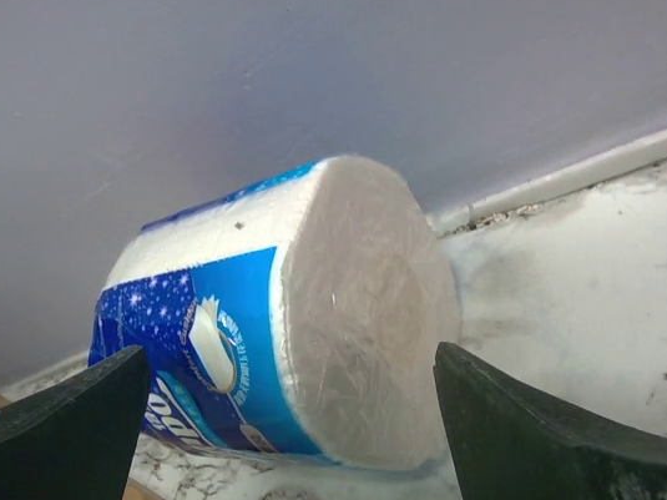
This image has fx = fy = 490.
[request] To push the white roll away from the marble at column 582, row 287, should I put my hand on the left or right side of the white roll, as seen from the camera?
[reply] right
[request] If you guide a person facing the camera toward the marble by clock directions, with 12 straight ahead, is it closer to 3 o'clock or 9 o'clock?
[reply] 9 o'clock
